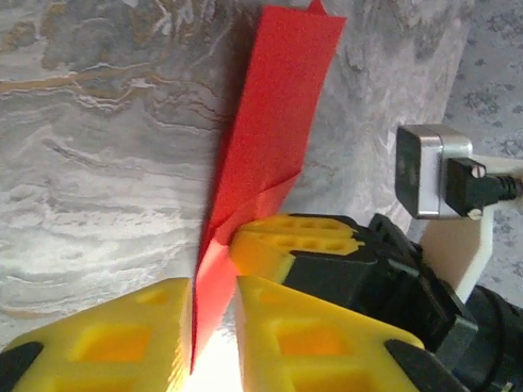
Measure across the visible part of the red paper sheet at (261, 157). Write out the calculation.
True span: about 19.0 cm
Opposite edges: (206, 343), (305, 11)
Span in the image = sqrt((305 - 206)^2 + (343 - 11)^2) = 346 px
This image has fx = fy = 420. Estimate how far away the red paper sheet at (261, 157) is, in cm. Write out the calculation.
Depth = focal length * true span / span in the image = 420 * 19.0 / 346 = 23.1 cm
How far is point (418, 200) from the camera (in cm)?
19.3
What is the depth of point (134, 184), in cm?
16.1
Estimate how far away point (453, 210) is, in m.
0.185
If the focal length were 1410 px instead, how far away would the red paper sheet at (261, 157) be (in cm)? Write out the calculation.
Depth = focal length * true span / span in the image = 1410 * 19.0 / 346 = 77.4 cm
